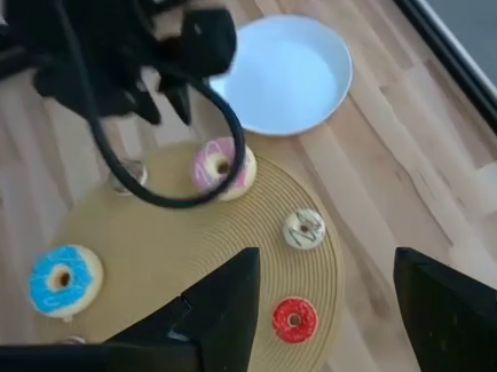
- Trimming the image from the top edge downward, which of the pink donut at pixel (213, 159) or the pale donut at pixel (305, 228) stays visible longer?
- The pale donut.
- From the camera's view, which side of the pale donut at pixel (305, 228) should you push, right or left, to slide it toward the pink donut at pixel (213, 159)?
- Right.
- If I exchange the positions of the pink donut at pixel (213, 159) and the pale donut at pixel (305, 228), which way does the pink donut at pixel (213, 159) travel in this photo, left or right?
- Right.
